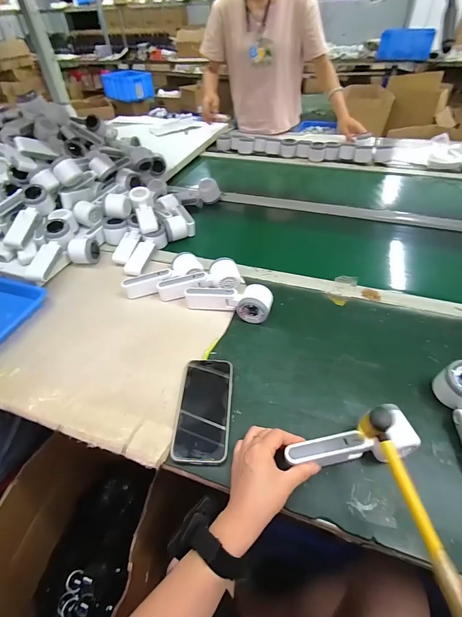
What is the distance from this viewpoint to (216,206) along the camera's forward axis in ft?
3.280

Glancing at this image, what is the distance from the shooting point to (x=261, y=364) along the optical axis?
0.521 meters

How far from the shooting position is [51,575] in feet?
2.540

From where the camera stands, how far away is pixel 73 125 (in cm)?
98.4

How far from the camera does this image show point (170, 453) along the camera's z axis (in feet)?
1.387

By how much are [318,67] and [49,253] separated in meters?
1.383

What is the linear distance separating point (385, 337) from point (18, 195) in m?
0.884

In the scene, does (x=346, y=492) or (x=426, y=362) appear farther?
(x=426, y=362)

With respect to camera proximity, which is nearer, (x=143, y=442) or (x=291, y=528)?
(x=143, y=442)

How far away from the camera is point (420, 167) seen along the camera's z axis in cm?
114.4

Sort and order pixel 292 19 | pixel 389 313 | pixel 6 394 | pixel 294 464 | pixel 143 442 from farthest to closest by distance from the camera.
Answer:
pixel 292 19
pixel 389 313
pixel 6 394
pixel 143 442
pixel 294 464

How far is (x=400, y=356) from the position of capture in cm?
53.2

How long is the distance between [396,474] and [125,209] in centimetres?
77.7

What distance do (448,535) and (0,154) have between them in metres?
1.271

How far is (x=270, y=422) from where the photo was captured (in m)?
0.459

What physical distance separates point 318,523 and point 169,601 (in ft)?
0.588

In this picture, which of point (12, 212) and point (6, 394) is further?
point (12, 212)

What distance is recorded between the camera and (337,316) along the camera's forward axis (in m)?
0.598

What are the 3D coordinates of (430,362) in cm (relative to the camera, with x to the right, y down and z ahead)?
(33.4, 9.1, 51.9)

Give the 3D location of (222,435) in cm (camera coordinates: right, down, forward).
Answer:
(-1.1, 17.9, 43.7)

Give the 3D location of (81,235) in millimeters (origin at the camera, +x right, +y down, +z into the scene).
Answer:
(-382, -187, 791)

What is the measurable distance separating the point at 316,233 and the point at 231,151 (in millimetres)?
502

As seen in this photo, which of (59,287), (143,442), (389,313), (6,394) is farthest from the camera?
(59,287)
